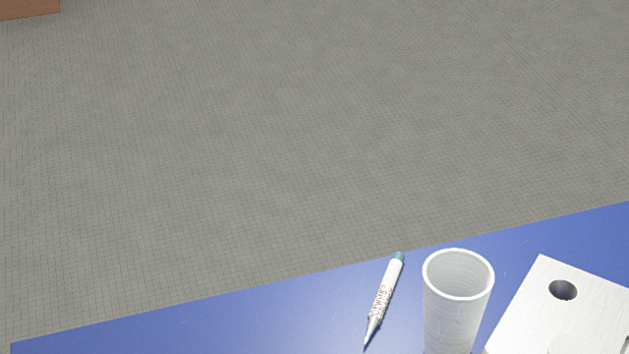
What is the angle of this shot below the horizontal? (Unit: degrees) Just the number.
39
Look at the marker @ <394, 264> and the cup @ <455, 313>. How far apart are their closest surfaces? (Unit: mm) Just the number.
49
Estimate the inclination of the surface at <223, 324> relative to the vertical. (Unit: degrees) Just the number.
90
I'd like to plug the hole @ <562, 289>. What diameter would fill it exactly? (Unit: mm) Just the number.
30
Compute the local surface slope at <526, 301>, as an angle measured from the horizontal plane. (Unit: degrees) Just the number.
0
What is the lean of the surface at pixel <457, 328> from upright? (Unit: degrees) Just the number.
5
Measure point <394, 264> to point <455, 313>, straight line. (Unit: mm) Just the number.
167
